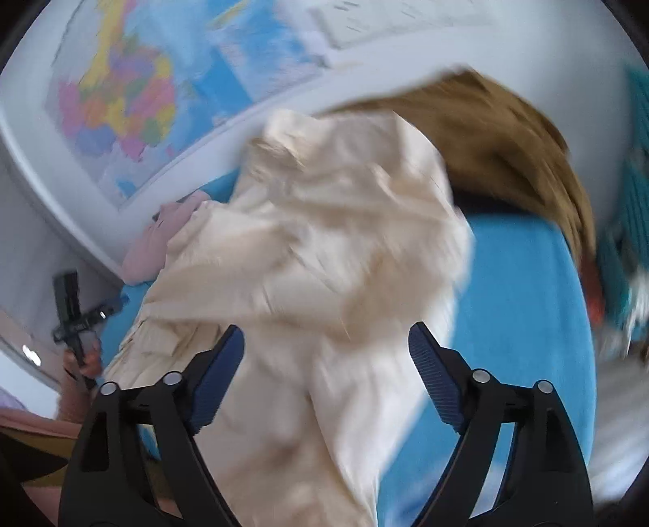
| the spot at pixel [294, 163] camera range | 14.7 inches |
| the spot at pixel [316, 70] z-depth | 13.5 inches |
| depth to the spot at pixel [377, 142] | 10.8 inches |
